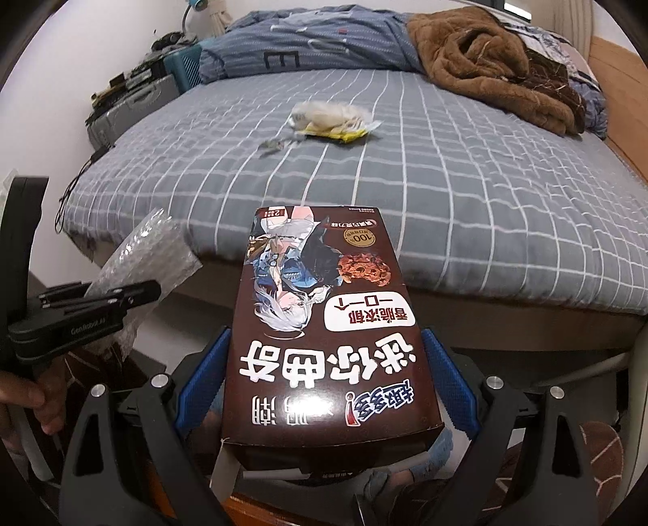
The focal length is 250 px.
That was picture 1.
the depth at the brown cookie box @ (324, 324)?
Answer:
Maybe 0.108 m.
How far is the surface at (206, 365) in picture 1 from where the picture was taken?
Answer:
Roughly 0.079 m from the viewpoint.
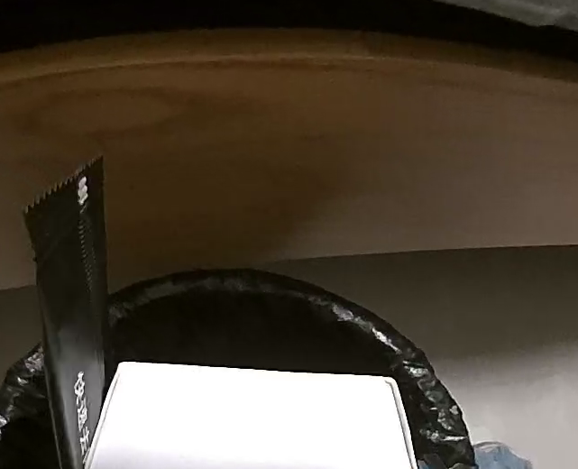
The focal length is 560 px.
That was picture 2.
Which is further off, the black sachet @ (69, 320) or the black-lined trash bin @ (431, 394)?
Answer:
That would be the black-lined trash bin.
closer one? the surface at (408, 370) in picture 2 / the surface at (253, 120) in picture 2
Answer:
Pretty sure it's the surface at (253, 120) in picture 2.
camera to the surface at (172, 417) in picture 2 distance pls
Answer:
I'd say 0.112 m.
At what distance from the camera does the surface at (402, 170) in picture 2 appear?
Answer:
Around 0.232 m.
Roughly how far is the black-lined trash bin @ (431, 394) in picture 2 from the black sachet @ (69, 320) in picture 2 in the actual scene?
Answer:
The distance is about 0.242 m.
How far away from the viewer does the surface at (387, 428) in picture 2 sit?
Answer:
Looks like 0.114 m.
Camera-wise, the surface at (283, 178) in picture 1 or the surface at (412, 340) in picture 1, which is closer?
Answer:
Should be the surface at (412, 340) in picture 1.
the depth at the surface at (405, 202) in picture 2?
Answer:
It's 0.262 m away.
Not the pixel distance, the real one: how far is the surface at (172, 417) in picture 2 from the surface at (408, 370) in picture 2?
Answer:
Around 0.206 m, point to point.
